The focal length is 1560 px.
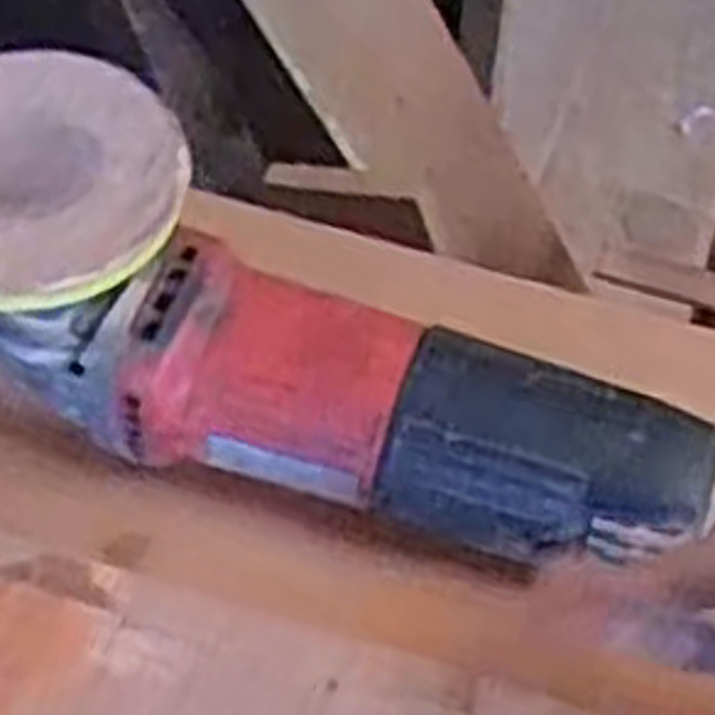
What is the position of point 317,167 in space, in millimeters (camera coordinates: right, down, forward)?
(-23, -107, 878)

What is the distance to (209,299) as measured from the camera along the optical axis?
1.606 ft

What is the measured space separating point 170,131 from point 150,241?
0.130ft

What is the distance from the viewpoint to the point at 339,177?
2.876 ft

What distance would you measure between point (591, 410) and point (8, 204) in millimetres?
185

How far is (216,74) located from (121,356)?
1.447 ft

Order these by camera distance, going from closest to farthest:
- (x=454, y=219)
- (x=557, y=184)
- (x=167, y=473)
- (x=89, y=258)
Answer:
1. (x=89, y=258)
2. (x=167, y=473)
3. (x=454, y=219)
4. (x=557, y=184)

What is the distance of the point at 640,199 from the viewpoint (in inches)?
77.81

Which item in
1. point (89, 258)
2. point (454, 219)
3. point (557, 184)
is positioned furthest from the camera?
point (557, 184)

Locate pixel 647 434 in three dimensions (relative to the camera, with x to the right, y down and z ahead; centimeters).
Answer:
(9.0, 2.4, 47.9)

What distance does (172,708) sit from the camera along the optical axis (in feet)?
1.52

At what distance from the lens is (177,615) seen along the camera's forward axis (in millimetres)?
482

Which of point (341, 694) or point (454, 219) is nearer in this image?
point (341, 694)

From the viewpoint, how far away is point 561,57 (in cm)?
184.4

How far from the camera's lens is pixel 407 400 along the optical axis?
479 millimetres

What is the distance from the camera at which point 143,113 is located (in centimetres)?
46.9

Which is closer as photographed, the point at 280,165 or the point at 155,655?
the point at 155,655

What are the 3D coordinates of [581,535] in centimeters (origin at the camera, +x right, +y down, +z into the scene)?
(6.7, 5.3, 46.8)

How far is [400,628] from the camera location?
0.49 meters

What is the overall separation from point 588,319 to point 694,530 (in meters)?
0.12

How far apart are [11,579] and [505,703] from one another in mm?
155

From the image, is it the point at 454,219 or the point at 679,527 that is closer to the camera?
the point at 679,527

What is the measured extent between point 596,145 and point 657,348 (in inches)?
55.06
